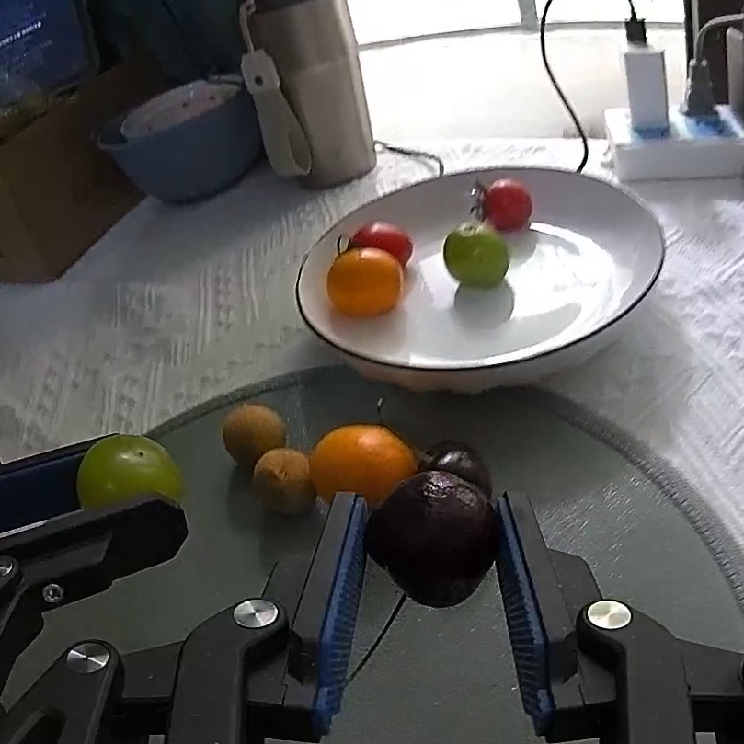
A crop window starts centred on the image; to bring it closer to the blue bowl at pixel (188, 144), should it slide right or left? left
Working left-to-right across the frame, which of the steel tumbler and the dark purple plum gets handled last, the dark purple plum or the steel tumbler? the dark purple plum
A robot ignoring depth compares the image sizes of the steel tumbler and the dark purple plum. Would it overestimate or underestimate the true size of the steel tumbler relative to the dark purple plum? underestimate
If the picture were rotated 270 degrees clockwise, would the steel tumbler appear above or below the dark purple plum? below
Scrolling through this picture from its upper end, which of the steel tumbler or the dark purple plum do you come across first? the steel tumbler
Suppose the blue bowl at pixel (188, 144) and a cup placed at the exact middle of the image trade positions. Which way does the blue bowl at pixel (188, 144) travel, left or right? right
